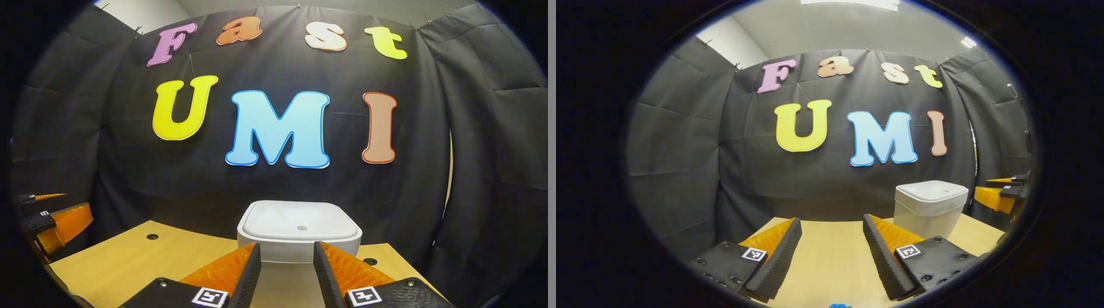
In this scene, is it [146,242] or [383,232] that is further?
[383,232]

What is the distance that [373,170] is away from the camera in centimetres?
61.5

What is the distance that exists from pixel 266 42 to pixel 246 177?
2.062 ft

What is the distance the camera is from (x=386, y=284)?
0.057 m

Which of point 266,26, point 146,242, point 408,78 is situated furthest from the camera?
point 266,26

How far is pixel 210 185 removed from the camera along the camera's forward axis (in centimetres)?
65.9

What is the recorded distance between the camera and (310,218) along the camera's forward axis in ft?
1.050

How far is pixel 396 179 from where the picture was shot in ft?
2.005

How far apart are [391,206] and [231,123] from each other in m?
0.725

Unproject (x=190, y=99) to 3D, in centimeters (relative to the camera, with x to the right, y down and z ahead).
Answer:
(-33.5, -25.0, 65.9)

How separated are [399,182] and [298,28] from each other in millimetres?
863

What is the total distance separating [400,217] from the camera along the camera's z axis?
1.985ft

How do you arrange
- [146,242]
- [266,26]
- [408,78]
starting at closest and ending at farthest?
1. [146,242]
2. [408,78]
3. [266,26]

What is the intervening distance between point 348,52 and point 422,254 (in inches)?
43.10

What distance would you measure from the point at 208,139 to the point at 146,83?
1.658 feet

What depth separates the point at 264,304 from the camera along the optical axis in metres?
0.257

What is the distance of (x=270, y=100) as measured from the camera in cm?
62.9

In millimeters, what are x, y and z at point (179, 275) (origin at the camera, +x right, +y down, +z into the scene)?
(-293, 402, 383)

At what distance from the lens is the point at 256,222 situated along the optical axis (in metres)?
0.294

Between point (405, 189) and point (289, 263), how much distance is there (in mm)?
628

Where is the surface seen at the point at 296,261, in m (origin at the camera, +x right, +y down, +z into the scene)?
(0.032, 0.185, 0.236)

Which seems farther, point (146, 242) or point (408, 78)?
point (408, 78)
